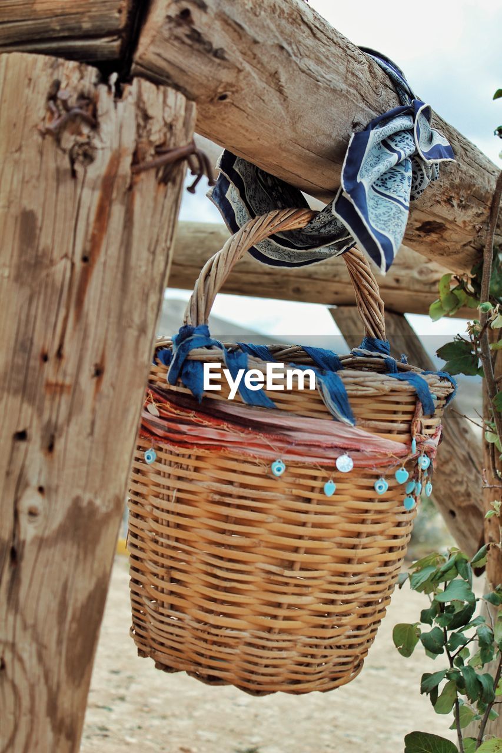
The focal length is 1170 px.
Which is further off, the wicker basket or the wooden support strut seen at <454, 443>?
wooden support strut
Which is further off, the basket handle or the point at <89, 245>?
basket handle
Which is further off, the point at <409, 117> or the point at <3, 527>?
point at <409, 117>
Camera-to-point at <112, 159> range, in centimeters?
91.2
